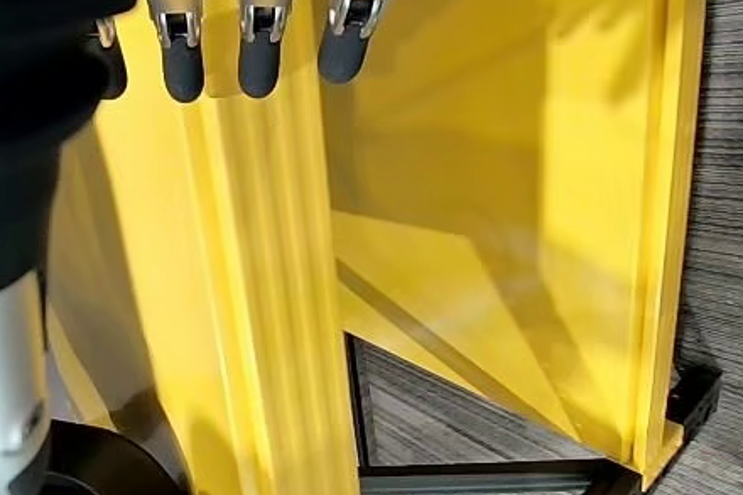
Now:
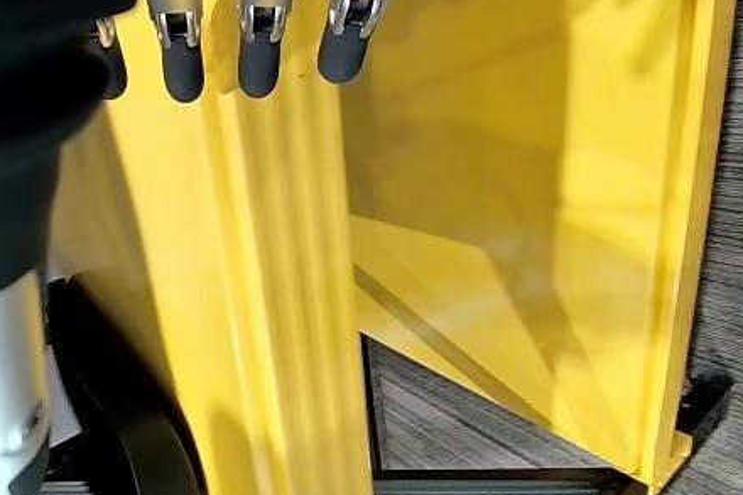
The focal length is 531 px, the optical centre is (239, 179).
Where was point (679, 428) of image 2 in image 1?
[670, 417]
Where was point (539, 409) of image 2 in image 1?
[528, 401]
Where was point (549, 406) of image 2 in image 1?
[538, 398]
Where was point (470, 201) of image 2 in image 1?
[454, 192]
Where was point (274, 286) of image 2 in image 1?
[252, 227]
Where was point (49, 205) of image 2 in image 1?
on the gripper
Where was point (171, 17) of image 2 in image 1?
on the gripper
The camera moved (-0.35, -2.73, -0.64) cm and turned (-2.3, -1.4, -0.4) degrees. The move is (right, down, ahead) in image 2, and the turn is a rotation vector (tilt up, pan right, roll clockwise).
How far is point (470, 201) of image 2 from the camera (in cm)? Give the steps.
Same point in image 1: (454, 192)
Lens distortion: small
Without the rotation = (454, 192) rotated by (2.3, 1.4, 0.4) degrees = (469, 172)
Disparity in y = 172 − 201 = -29 px
Pixels from centre = 172 − 179 = -7 px
Depth = (focal length × move down − pixels from centre × move ahead) ÷ disparity = (531 × (-2.73) − (-7) × (-0.64)) ÷ (-29) = (-1449.63 − 4.48) ÷ (-29) = -1454.11 ÷ (-29) = 50.1 cm
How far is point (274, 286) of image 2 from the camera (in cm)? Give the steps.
Same point in image 1: (252, 227)
Lens distortion: small
Without the rotation = (252, 227) rotated by (2.3, 1.4, 0.4) degrees = (265, 206)
Disparity in y = 206 − 286 = -80 px
Pixels from centre = 206 − 179 = 27 px
Depth = (focal length × move down − pixels from centre × move ahead) ÷ disparity = (531 × (-2.73) − 27 × (-0.64)) ÷ (-80) = (-1449.63 − (-17.28)) ÷ (-80) = -1432.35 ÷ (-80) = 17.9 cm
